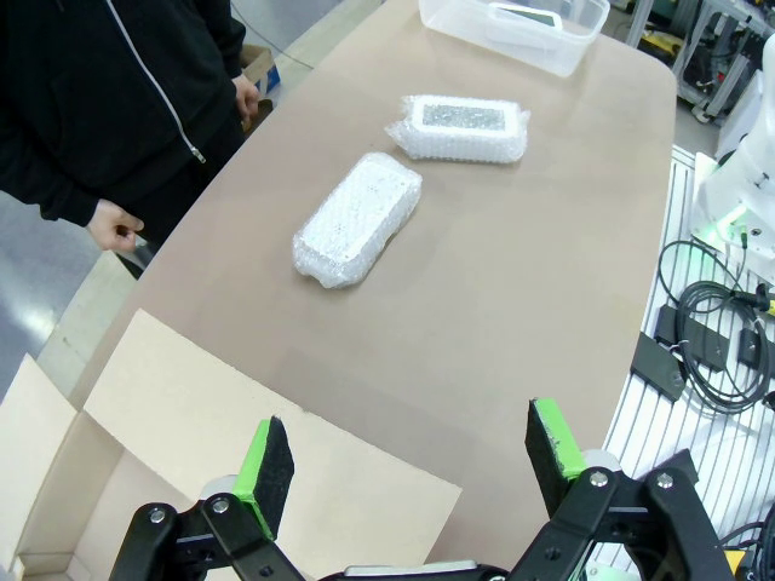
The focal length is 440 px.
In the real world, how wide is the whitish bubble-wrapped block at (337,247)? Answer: Approximately 0.083 metres.
